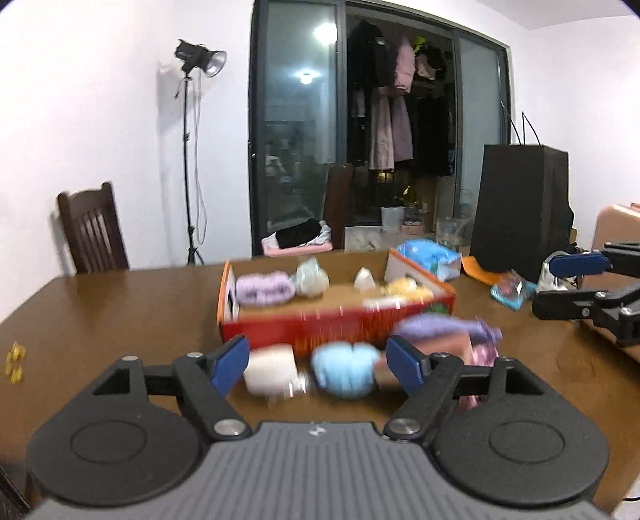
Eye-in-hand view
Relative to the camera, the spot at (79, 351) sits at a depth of 341 mm.
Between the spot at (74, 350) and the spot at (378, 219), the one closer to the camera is the spot at (74, 350).
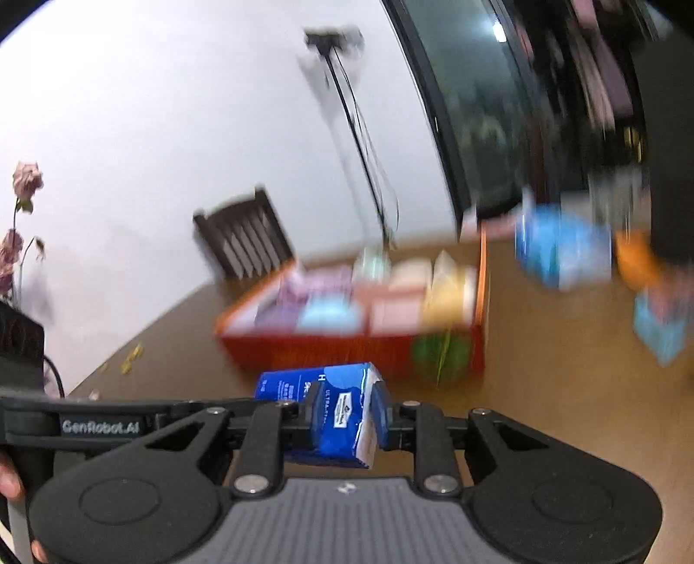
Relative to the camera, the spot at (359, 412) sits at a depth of 132 mm.
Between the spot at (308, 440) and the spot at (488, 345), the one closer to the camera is the spot at (308, 440).
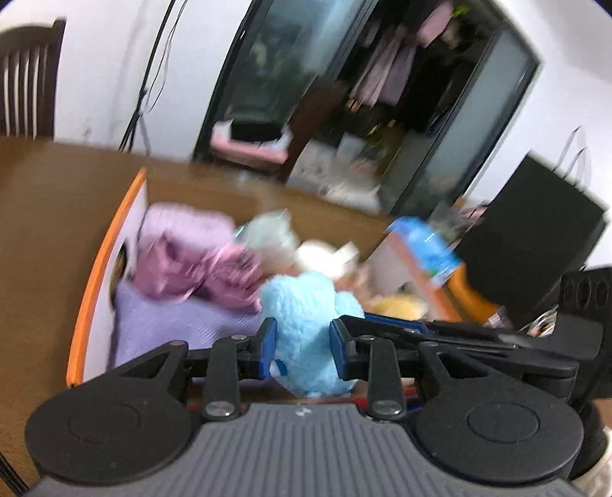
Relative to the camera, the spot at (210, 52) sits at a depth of 1207 mm.
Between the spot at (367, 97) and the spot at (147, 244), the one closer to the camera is the spot at (147, 244).
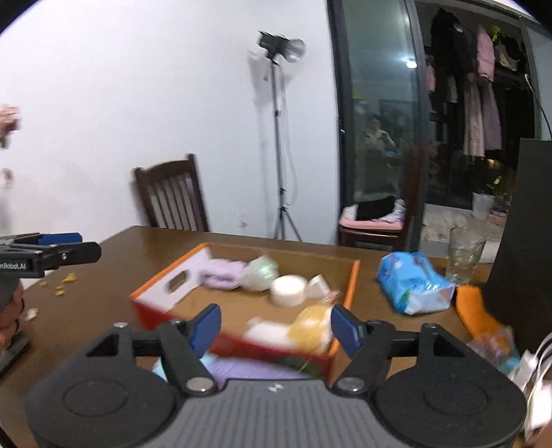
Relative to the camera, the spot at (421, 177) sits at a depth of 1249 mm.
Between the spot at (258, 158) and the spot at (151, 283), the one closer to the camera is the spot at (151, 283).
